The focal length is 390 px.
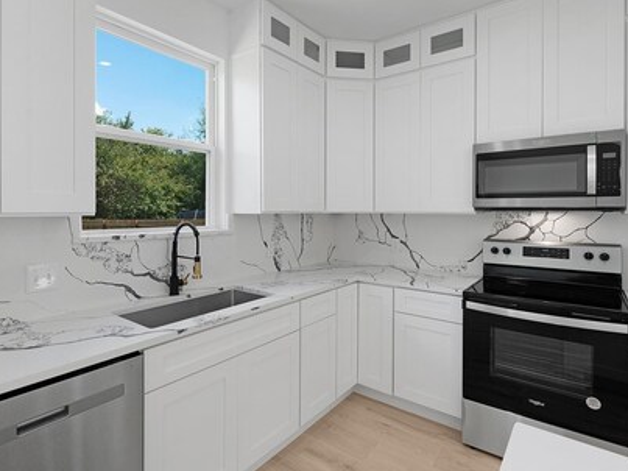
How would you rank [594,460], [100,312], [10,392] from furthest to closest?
[100,312] → [10,392] → [594,460]

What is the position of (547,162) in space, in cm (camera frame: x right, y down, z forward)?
(136, -43, 226)

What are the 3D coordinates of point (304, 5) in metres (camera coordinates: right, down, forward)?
(-0.06, -1.52, 2.49)

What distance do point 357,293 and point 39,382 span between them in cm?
198

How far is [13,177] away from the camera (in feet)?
4.42

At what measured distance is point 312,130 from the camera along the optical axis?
2884mm

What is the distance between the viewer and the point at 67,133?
58.4 inches

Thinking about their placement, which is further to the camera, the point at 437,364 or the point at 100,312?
the point at 437,364

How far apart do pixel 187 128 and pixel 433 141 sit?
1684 mm

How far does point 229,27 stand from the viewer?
8.40 ft

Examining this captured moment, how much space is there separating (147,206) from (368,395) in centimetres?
204

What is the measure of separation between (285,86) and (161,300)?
62.2 inches

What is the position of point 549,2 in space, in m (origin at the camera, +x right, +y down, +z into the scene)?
(1.40, -1.39, 2.26)

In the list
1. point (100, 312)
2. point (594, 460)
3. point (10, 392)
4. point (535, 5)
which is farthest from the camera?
point (535, 5)

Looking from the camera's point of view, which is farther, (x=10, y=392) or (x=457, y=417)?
(x=457, y=417)

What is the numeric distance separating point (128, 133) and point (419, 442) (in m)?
2.46

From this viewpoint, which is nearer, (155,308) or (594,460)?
(594,460)

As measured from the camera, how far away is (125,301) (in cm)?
204

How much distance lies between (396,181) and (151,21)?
190cm

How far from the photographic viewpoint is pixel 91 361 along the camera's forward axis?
1315 millimetres

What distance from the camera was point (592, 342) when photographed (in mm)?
1939

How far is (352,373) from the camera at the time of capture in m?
2.83

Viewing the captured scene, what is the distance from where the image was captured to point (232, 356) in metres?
1.86
